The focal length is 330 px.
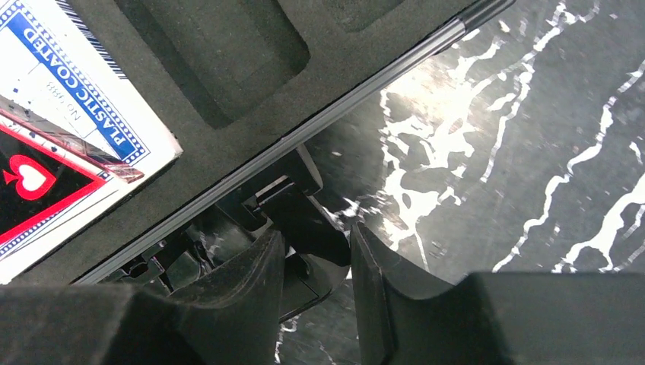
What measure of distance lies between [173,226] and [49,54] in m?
0.062

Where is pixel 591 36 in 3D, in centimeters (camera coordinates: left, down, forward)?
(-11.7, -6.5, 14.2)

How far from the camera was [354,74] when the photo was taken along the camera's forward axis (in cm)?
10.0

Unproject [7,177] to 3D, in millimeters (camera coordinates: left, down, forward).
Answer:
(96, -3, 99)

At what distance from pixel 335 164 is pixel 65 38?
11.1cm

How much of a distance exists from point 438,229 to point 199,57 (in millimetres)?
136

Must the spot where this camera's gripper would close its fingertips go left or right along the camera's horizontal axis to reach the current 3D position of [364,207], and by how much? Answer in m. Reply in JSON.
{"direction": "right", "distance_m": 0.029}

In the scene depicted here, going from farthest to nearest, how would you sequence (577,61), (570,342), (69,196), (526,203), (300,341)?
(300,341) > (526,203) > (577,61) > (69,196) > (570,342)

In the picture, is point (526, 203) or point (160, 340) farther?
point (526, 203)

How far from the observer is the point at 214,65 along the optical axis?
115 mm

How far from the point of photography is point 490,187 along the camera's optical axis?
16.4 centimetres

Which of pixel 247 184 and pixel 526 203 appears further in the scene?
pixel 526 203

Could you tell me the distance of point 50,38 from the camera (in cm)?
9.3

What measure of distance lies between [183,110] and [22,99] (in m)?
0.045

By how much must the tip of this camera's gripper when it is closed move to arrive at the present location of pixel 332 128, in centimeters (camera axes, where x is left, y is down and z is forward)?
(-1.2, -4.5, 0.9)

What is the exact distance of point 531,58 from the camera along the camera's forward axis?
0.146 meters

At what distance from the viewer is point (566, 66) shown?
14.6 centimetres

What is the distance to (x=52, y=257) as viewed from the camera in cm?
11.4

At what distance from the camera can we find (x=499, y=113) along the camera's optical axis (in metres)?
0.153

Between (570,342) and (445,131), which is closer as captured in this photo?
(570,342)

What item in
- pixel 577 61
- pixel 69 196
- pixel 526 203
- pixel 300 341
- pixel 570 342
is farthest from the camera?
pixel 300 341

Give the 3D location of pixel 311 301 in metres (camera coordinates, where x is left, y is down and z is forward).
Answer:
(0.005, 0.051, 0.144)

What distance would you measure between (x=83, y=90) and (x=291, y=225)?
0.079 metres

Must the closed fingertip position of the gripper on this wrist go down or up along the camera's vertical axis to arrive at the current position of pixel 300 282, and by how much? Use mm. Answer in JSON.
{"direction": "down", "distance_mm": 23}

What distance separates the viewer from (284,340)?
0.645ft

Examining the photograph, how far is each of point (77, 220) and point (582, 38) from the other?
0.209 meters

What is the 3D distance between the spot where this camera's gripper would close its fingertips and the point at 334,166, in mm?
34
